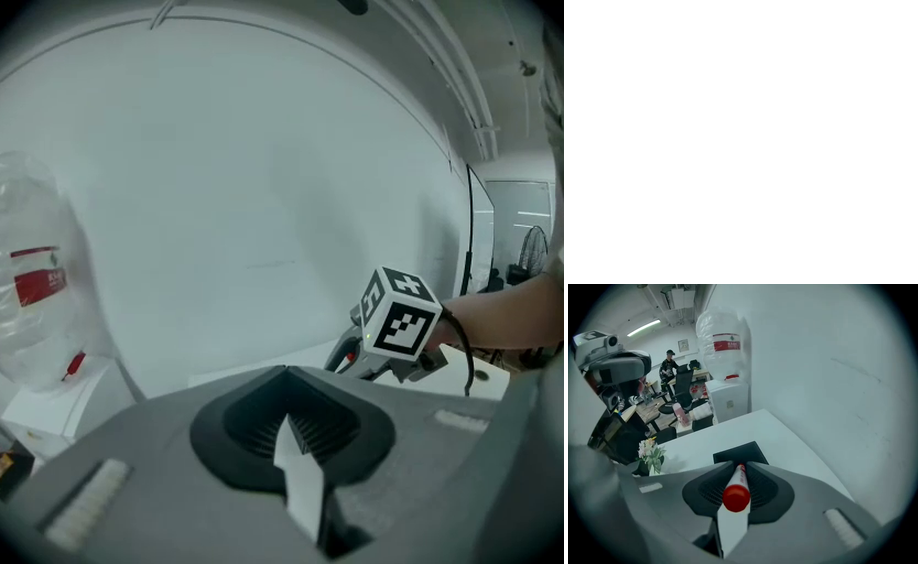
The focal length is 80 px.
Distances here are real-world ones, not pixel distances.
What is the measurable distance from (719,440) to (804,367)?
40.6 cm

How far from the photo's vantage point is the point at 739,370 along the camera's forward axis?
1.664ft

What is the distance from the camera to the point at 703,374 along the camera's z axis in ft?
5.209

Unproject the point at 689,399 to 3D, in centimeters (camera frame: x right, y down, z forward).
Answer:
(-96.0, -41.8, 130.1)

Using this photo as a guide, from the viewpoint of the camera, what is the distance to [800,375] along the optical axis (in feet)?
0.794

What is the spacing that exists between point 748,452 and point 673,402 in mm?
1752

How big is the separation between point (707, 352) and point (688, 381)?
1.140 m

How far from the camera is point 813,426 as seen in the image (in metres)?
0.259

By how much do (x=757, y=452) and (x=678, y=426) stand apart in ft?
4.153

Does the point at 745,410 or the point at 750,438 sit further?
the point at 745,410

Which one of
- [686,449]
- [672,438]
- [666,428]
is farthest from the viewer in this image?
[666,428]

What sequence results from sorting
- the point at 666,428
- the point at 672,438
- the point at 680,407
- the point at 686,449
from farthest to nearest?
1. the point at 680,407
2. the point at 666,428
3. the point at 672,438
4. the point at 686,449

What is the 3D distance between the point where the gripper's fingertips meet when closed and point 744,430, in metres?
0.234

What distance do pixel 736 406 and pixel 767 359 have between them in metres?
0.386

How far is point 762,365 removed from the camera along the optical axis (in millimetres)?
392

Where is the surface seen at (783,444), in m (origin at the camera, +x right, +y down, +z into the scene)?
(0.150, 0.079, 0.283)

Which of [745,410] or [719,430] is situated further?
[745,410]

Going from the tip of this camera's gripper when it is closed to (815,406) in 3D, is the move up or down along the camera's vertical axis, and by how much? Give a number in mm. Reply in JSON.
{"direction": "up", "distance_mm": 112}

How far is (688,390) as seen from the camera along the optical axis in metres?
1.235

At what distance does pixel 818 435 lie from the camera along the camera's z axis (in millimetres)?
249

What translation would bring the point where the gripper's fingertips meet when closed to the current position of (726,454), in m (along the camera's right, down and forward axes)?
(-0.025, 0.006, 0.043)

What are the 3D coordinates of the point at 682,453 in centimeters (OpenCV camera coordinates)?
(-22.4, 11.2, 25.8)

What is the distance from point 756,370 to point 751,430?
1.224ft

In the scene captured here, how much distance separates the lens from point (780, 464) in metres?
0.232

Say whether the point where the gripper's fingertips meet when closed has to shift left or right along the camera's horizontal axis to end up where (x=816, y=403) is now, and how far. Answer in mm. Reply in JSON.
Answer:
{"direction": "right", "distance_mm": 259}

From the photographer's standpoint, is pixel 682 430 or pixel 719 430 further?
pixel 682 430

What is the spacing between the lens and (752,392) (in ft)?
1.860
